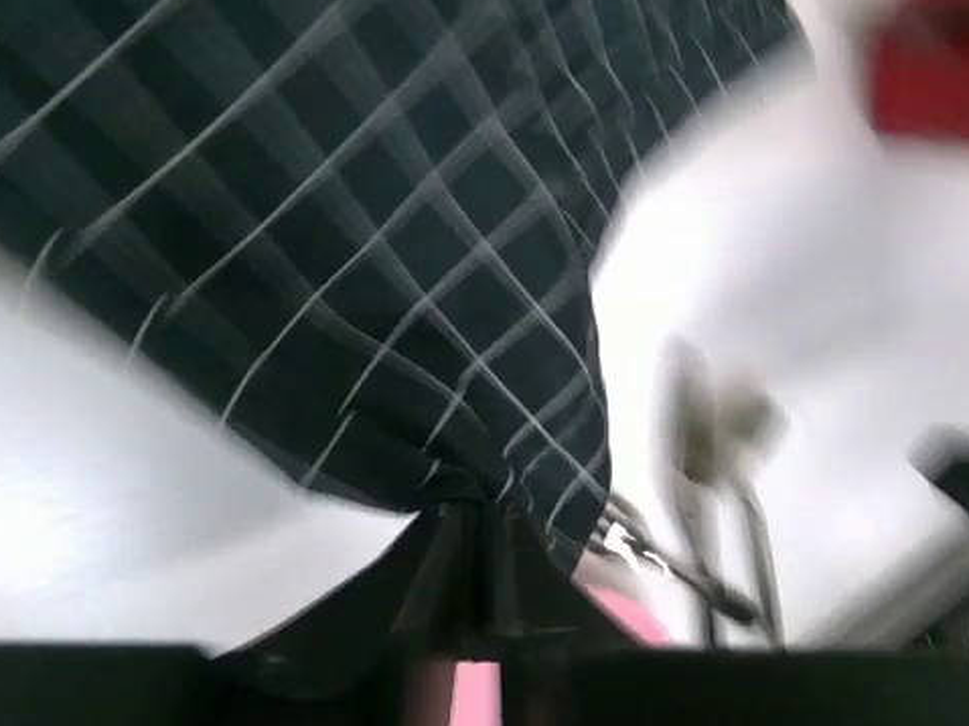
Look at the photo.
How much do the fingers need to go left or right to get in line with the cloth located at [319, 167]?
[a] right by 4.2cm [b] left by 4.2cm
[b] left by 4.2cm
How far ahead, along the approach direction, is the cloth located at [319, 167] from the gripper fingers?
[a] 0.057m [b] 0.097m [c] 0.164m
[b] 0.097m
